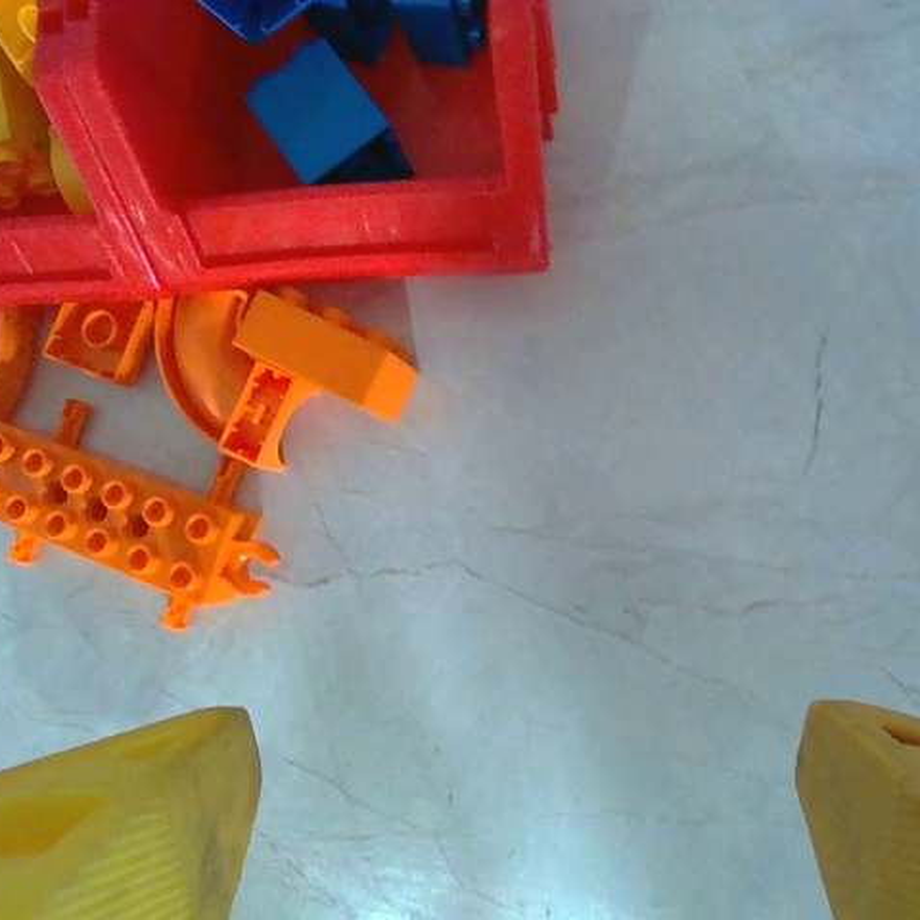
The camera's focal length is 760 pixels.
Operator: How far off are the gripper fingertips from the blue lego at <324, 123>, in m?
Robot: 0.20 meters.
